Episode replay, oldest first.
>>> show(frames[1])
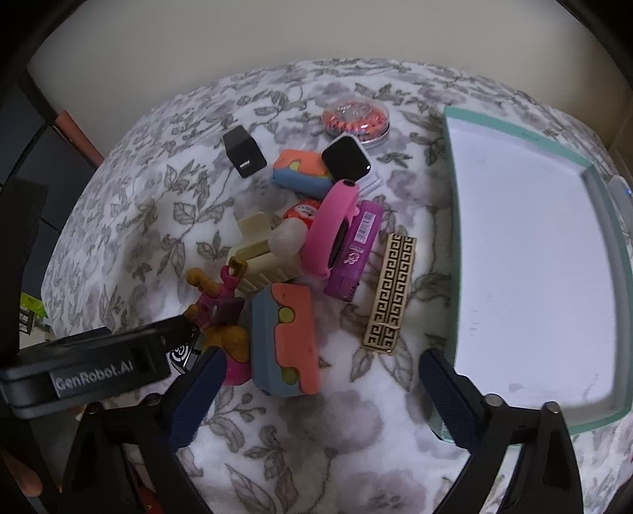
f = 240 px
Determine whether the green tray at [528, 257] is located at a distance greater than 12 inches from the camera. no
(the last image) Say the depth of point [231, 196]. 9.1 inches, roughly.
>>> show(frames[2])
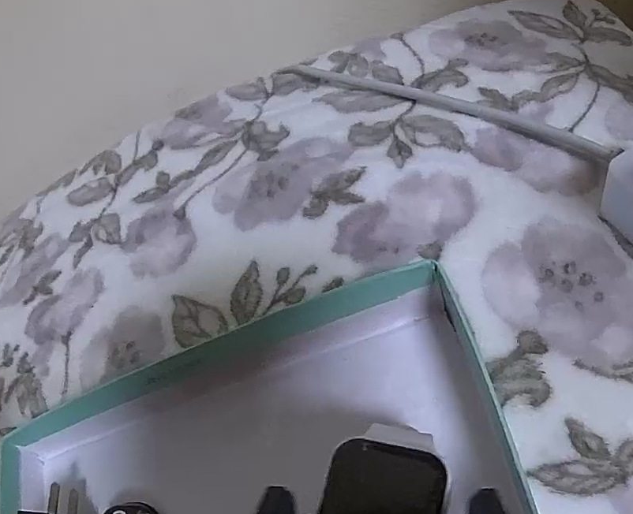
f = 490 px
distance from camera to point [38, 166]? I'd estimate 15.2 inches.
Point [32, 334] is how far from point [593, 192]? They're about 13.3 inches apart.
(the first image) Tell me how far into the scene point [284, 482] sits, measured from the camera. The camera is 5.0 inches from point [284, 482].
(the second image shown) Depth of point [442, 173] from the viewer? Depth: 9.1 inches.
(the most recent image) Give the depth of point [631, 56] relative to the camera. Its depth is about 9.7 inches.
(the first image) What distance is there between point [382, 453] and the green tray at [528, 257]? About 7.3 inches apart.
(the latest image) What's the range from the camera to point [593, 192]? I'd estimate 7.8 inches.
